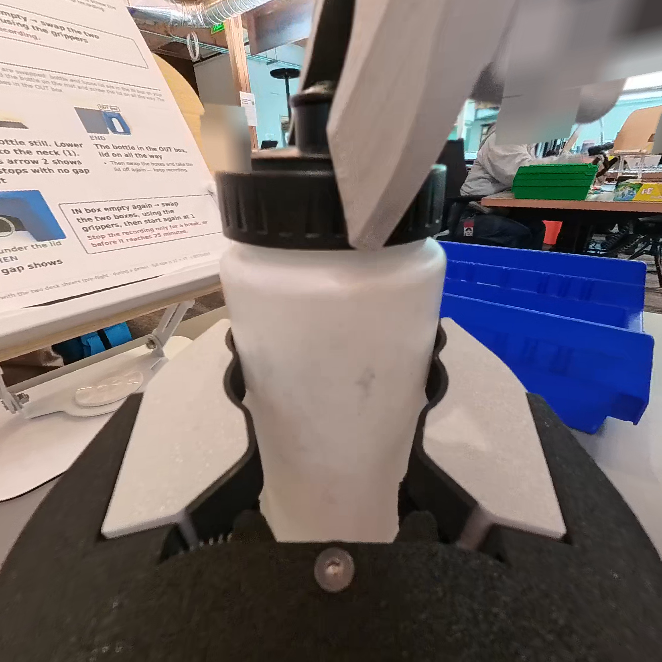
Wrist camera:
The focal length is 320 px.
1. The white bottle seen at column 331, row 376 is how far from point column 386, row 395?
approximately 0.018m
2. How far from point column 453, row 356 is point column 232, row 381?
approximately 0.068m
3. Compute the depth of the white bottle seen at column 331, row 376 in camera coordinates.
approximately 0.088m
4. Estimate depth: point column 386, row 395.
approximately 0.094m
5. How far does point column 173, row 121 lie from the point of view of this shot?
approximately 0.323m
